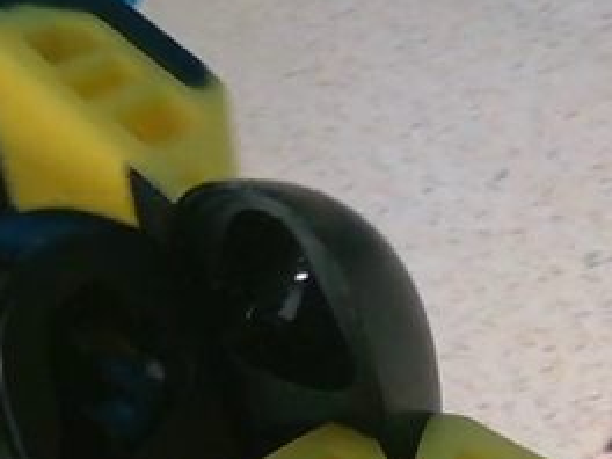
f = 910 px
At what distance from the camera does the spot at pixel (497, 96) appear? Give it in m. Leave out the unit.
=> 0.426
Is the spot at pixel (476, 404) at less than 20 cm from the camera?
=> No
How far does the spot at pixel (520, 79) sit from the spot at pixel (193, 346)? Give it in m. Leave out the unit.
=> 0.346
